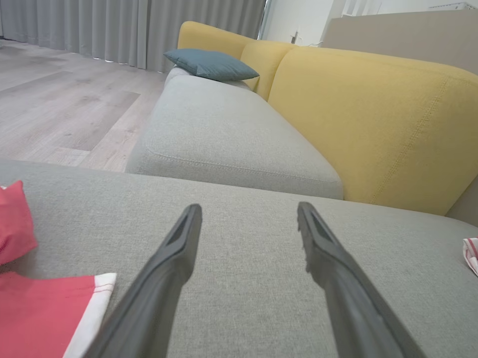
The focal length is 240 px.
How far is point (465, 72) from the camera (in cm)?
55.3
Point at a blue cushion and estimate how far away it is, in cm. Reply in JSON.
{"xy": [211, 65], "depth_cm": 148.4}
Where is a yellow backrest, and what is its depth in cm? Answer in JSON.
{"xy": [401, 117], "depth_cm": 57.9}
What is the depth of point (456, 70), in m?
0.554
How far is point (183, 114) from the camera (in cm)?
71.0
